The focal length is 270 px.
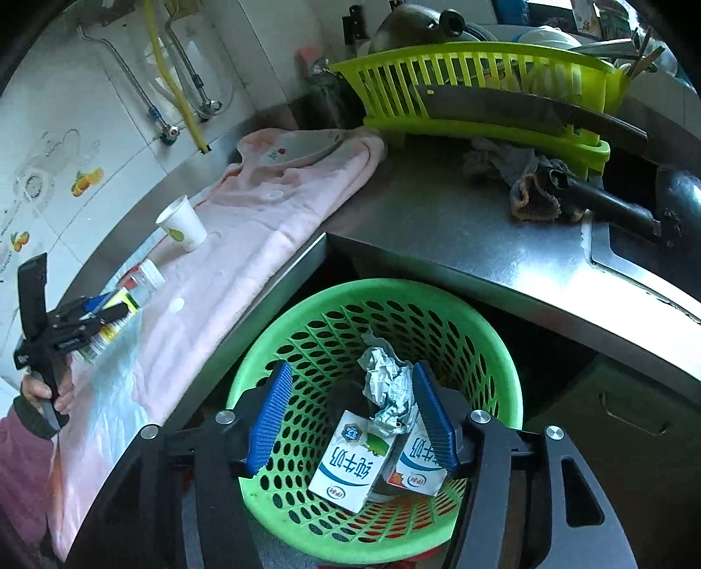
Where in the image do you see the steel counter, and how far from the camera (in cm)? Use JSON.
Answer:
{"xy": [438, 228], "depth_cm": 26.2}

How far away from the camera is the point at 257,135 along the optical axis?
598 mm

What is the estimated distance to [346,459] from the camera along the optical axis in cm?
25.5

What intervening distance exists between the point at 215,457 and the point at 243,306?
0.742ft

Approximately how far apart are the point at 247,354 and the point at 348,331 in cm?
12.4

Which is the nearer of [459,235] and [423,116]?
[459,235]

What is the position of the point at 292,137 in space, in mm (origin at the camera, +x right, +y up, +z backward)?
(-132, 371, -537)

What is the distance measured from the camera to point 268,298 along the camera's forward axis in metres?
0.286

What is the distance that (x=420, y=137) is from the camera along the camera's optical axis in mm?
416

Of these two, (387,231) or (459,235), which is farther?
(387,231)

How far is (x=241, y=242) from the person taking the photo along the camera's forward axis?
0.336 metres

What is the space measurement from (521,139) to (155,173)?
2.523 ft

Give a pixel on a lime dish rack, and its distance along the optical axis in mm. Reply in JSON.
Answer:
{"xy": [482, 83], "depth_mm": 224}

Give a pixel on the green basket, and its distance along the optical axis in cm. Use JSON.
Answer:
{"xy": [490, 345], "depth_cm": 20.2}

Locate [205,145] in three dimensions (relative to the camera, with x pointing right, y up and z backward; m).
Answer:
(-0.386, 0.406, -0.562)

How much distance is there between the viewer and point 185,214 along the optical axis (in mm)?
369

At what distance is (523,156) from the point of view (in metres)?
0.231

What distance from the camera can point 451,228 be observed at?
25.5 cm

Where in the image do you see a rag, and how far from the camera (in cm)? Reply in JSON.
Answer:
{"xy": [525, 179], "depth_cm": 21.5}

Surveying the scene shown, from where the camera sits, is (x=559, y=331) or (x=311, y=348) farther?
(x=311, y=348)

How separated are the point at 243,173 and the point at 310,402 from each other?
0.503m
